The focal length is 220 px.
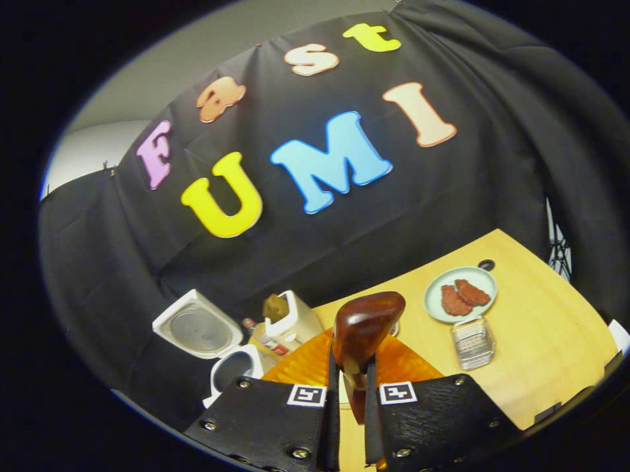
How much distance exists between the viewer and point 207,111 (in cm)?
64.2

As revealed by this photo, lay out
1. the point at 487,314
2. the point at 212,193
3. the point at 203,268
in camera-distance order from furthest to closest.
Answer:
1. the point at 203,268
2. the point at 212,193
3. the point at 487,314

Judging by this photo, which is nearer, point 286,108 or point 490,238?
point 490,238

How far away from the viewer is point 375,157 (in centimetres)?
65.5

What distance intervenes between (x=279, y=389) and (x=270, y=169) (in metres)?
0.749

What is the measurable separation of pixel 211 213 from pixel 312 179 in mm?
422

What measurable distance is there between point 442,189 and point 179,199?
104.8cm

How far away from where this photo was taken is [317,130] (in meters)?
0.647

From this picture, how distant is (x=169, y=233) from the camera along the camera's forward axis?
81.9cm

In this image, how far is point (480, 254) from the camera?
0.526 m

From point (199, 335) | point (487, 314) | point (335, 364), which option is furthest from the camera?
point (199, 335)

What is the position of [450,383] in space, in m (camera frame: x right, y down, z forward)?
(0.051, 0.068, 0.051)

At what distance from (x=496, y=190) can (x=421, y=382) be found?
844 mm

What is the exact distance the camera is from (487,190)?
0.577 m

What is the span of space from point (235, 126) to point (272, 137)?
171 millimetres

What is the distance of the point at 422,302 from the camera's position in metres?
0.519

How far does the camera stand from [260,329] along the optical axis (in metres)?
0.567

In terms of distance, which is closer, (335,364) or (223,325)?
(335,364)

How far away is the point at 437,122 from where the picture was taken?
1.784 feet

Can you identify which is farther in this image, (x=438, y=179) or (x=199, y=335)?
(x=438, y=179)

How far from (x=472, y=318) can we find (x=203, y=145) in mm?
1050

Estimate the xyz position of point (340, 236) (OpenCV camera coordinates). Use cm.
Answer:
(9.3, 0.1, 77.5)

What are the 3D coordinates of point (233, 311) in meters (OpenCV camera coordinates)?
(-0.417, 0.412, 0.926)
